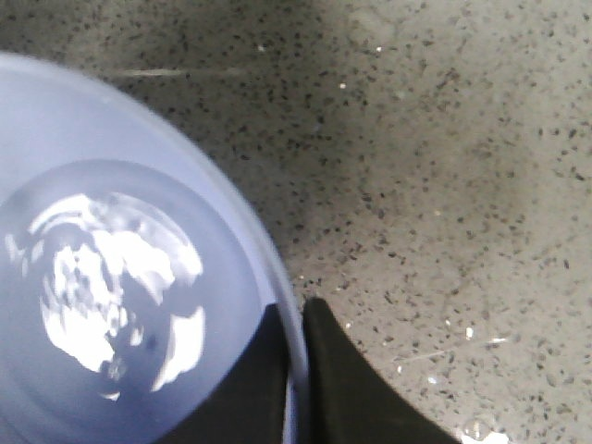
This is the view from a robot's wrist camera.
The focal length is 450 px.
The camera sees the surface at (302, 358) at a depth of 92 mm.
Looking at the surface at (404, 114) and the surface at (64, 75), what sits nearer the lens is the surface at (64, 75).
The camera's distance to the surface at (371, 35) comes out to 158 mm.
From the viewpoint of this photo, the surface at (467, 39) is 153 mm away.
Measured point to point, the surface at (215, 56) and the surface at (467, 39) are 88 mm apart.
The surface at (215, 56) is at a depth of 165 mm.
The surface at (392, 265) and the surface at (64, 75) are 112 mm apart.
